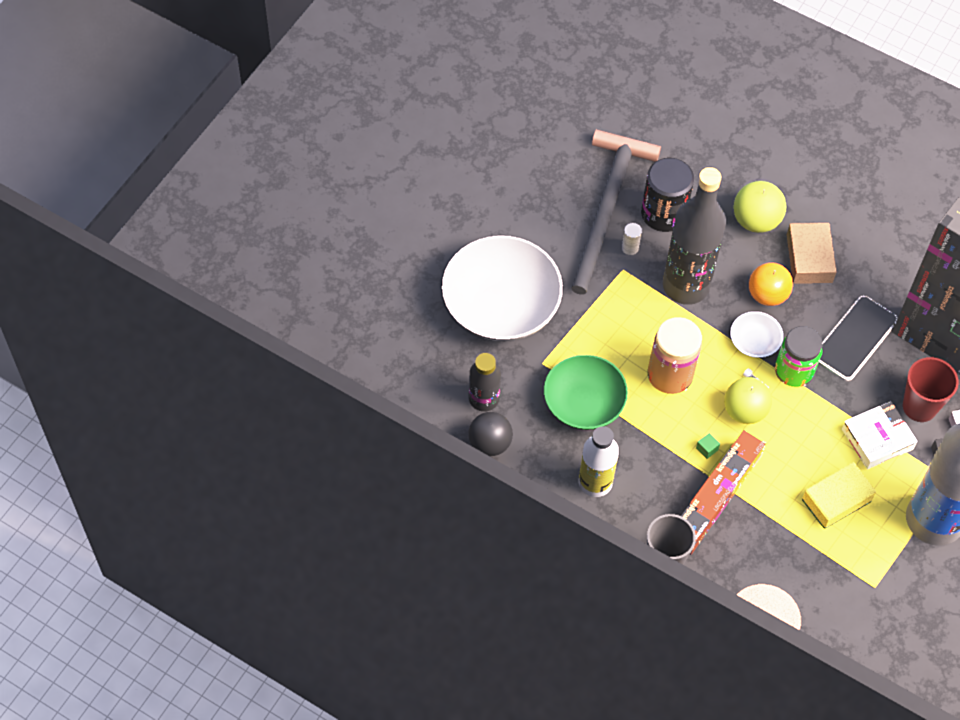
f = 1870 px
How far away does the box @ column 811, row 253 sit from the point where this was shot?
(A) 297 cm (B) 456 cm (C) 1077 cm (D) 701 cm
=> (A) 297 cm
How far away does the cylinder @ column 631, row 239 sit from the point where this was shot?
(A) 139 cm (B) 296 cm (C) 30 cm (D) 65 cm
=> (B) 296 cm
How far away does the surface at column 507, row 526 sit from the point where this was shot?
(A) 115 cm (B) 479 cm (C) 235 cm (D) 977 cm
=> (C) 235 cm
How far away does the bottle @ column 484, row 383 sit from the point where this was shot?
(A) 432 cm (B) 670 cm (C) 279 cm (D) 1040 cm
=> (C) 279 cm
How far away does the can @ column 666, row 192 sit from the point where this was shot?
(A) 2616 cm (B) 1261 cm (C) 608 cm (D) 293 cm
=> (D) 293 cm
How far away does the surface at column 762, row 216 sit from the point where this was shot?
(A) 157 cm (B) 297 cm
=> (B) 297 cm
Which is the more faraway one, the surface at column 214, row 544 or the surface at column 433, row 440?
(A) the surface at column 433, row 440 (B) the surface at column 214, row 544
=> (B) the surface at column 214, row 544
